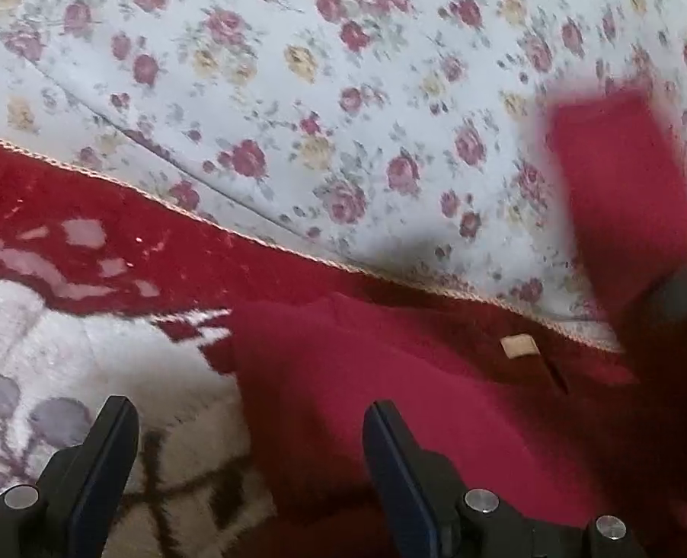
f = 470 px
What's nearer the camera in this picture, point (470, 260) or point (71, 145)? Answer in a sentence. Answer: Point (71, 145) is closer to the camera.
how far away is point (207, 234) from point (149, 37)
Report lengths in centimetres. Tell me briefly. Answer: Approximately 14.6 cm.
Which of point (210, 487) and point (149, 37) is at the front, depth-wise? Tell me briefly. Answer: Looks like point (210, 487).
